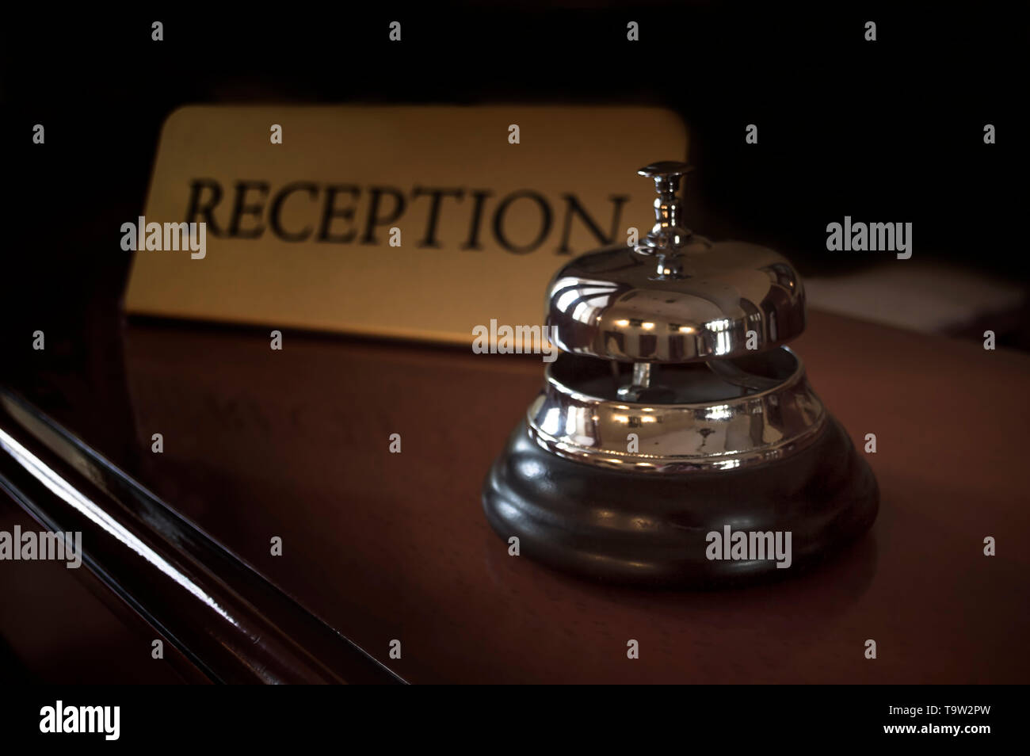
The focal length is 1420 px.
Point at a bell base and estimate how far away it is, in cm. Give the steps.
Location: (680, 514)
Edges: (486, 517), (875, 511)
Apparent size = √((875 − 486)² + (517 − 511)²) = 389 px
True size ≈ 8.2 cm
Distance = focal length × true size / apparent size = 1420 × 8.2 / 389 = 29.9 cm
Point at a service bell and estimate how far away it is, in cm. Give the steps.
Location: (678, 421)
Edges: (650, 165), (696, 585)
Apparent size = √((696 − 650)² + (585 − 165)²) = 423 px
True size ≈ 9.0 cm
Distance = focal length × true size / apparent size = 1420 × 9.0 / 423 = 30.2 cm
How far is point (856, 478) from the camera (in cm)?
31.1
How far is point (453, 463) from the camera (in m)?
0.366
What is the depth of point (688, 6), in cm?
44.2
